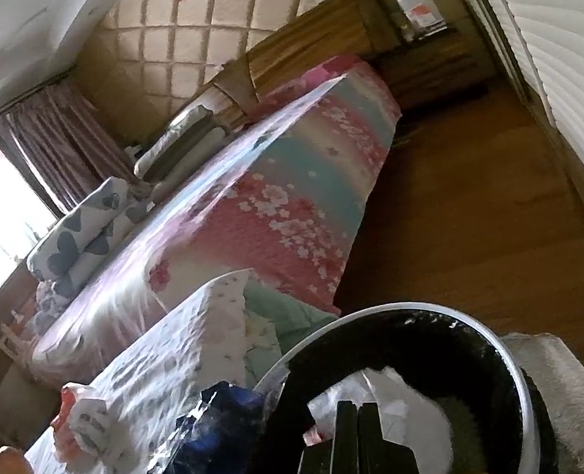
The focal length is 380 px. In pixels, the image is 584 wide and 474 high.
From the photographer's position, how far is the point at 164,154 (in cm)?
200.3

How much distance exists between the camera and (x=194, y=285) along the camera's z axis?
0.714m

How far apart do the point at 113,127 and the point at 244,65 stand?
1616 mm

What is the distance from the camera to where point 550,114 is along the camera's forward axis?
0.873 meters

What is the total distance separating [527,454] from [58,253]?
200.0 centimetres

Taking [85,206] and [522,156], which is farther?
[85,206]

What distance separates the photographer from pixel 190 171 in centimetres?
201.2

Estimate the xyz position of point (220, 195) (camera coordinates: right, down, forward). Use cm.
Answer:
(-16.4, -10.0, 86.2)

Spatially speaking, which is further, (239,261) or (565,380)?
(239,261)

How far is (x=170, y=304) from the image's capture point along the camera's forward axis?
72.4 cm

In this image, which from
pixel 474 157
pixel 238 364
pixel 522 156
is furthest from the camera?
pixel 474 157

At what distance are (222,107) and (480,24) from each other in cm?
183.4

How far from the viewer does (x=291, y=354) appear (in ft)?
0.867

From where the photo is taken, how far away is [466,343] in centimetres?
19.7

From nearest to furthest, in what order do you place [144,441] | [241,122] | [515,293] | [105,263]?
[144,441]
[515,293]
[105,263]
[241,122]

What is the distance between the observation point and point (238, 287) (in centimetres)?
45.0

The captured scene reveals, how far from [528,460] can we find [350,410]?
8.3cm

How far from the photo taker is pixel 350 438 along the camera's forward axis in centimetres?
9.3

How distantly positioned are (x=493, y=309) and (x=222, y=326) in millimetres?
666

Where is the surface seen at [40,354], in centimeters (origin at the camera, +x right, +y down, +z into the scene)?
(-124.9, 47.9, 148.1)

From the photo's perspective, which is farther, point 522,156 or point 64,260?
point 64,260

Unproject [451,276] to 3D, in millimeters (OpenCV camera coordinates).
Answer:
(426, 97, 950)

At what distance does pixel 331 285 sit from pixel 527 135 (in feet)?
3.532
